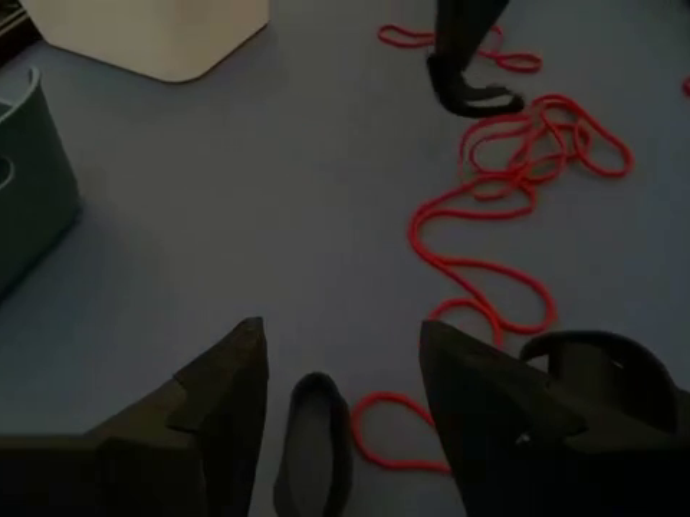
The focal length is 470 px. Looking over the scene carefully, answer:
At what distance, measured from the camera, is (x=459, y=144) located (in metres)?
0.292

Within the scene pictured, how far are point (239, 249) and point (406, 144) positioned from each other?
0.124 metres

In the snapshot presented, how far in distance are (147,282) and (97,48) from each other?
0.764ft

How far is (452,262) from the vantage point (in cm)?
23.6

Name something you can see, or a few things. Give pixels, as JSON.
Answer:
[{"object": "black band", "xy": [314, 458]}]

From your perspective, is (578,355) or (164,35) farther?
(164,35)

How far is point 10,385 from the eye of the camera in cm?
19.6

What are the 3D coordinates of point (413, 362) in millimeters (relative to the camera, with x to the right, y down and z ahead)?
(29, 45, 205)

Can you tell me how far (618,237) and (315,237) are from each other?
15.4 centimetres

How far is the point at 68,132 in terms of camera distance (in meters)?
0.308

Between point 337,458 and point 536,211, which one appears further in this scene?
point 536,211

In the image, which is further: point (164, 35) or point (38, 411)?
point (164, 35)

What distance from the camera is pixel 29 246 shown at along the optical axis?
224 mm

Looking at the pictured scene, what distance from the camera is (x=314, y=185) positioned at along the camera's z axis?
271 millimetres

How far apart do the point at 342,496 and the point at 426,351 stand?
3.32 inches

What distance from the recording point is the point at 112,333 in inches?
8.36

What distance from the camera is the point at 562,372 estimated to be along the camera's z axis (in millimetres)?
174

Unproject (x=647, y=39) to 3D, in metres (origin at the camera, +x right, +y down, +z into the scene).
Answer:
(0.221, -0.161, 0.360)
